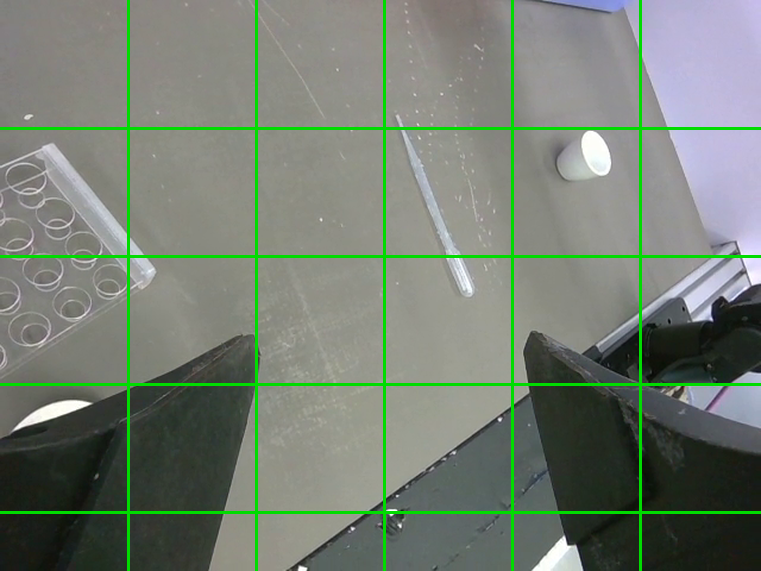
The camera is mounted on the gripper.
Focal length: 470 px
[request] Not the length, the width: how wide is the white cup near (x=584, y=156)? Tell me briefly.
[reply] About 0.053 m.
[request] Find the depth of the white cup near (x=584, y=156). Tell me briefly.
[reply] Looks like 0.443 m.
